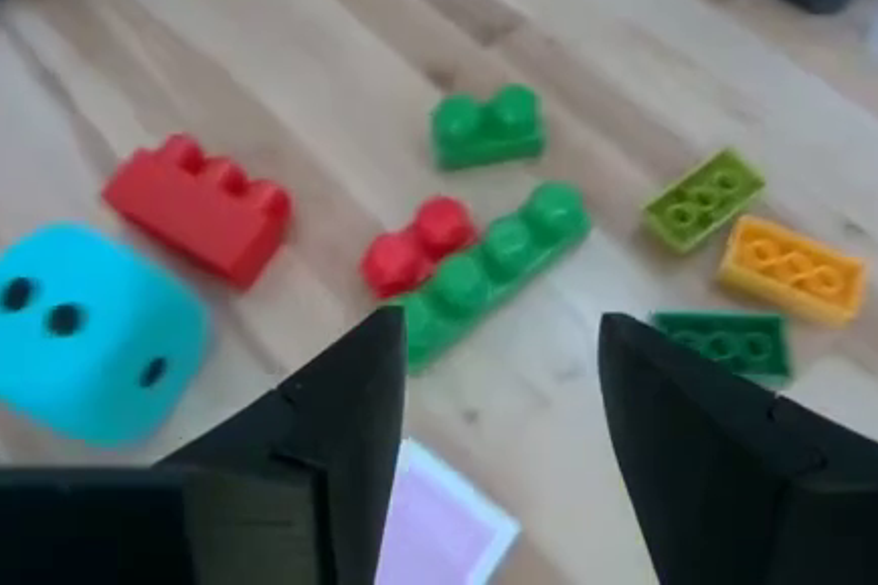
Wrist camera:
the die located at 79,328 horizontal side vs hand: left
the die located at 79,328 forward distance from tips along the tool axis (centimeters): 15
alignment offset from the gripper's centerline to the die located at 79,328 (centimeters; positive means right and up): [-17, -9]
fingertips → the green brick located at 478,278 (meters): 0.21
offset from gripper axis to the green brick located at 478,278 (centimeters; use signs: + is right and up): [1, -8]
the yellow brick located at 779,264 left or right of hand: right
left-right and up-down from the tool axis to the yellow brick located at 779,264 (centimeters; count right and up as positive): [16, -8]
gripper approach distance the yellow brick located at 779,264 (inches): 8
